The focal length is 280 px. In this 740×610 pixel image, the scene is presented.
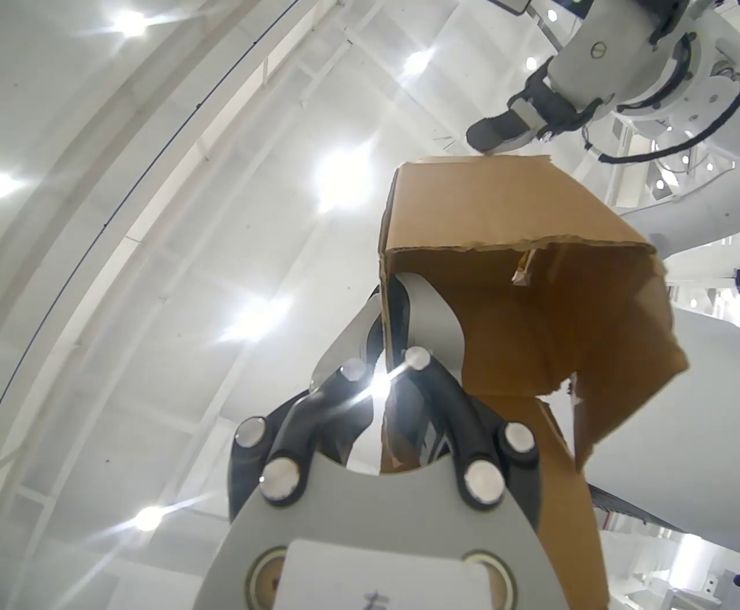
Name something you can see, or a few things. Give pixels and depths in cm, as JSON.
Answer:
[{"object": "carton", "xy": [496, 208], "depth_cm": 10.2}]

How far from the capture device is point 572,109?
0.578 ft

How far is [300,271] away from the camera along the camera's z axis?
3.92 metres

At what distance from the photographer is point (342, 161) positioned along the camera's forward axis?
146.99 inches

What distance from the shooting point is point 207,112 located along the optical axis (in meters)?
3.11

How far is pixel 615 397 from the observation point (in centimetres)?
10.2

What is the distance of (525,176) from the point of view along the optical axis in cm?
12.1

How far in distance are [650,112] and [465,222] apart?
0.26m

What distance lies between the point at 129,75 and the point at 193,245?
197.1cm

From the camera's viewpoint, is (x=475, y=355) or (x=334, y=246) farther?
(x=334, y=246)

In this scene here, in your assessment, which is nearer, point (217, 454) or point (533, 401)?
point (533, 401)

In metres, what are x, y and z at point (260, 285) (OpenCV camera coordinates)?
(-1.685, -0.090, 3.858)

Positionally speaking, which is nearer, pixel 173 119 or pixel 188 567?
pixel 173 119

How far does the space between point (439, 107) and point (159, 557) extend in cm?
779.5

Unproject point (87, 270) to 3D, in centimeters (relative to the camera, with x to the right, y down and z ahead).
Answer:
(-340.5, -24.4, 291.0)

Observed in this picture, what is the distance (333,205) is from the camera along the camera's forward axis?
150.88 inches

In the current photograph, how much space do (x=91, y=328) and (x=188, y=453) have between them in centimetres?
224.8

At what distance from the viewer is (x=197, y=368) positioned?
3.84m
